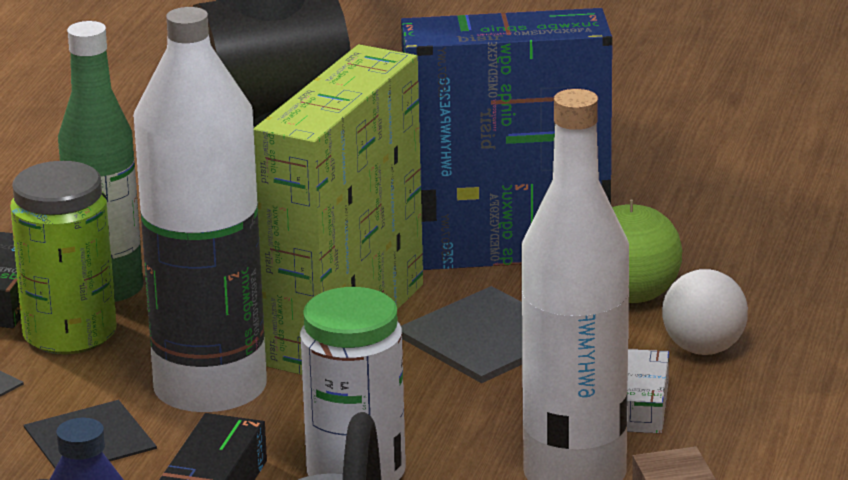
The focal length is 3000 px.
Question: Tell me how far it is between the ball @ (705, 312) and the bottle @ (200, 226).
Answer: 0.40m

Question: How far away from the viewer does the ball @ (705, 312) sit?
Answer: 2.31m

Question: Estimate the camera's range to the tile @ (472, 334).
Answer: 2.38m

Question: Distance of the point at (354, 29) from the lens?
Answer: 2.93m

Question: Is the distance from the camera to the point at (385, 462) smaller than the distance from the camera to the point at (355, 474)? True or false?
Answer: false

